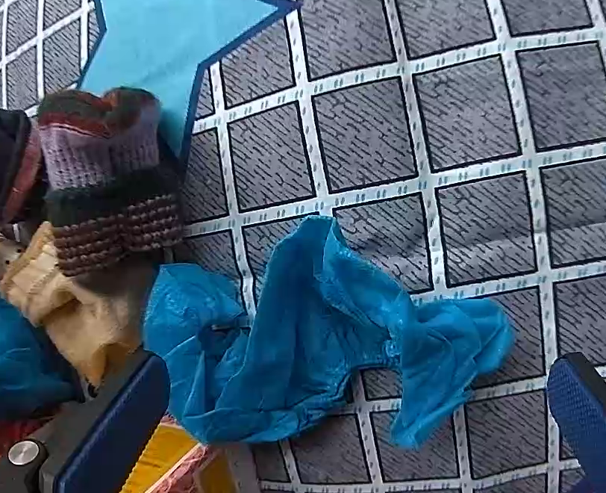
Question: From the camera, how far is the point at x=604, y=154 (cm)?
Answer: Close to 13.7cm.

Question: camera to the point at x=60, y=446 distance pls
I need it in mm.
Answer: It's about 70mm away.

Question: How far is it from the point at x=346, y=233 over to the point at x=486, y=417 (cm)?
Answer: approx 9.3cm

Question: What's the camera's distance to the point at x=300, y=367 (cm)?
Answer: Estimated at 16.8cm.

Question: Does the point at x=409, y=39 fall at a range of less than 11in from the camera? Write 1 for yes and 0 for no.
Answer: 1

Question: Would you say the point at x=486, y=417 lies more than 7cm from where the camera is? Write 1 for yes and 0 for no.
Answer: 1

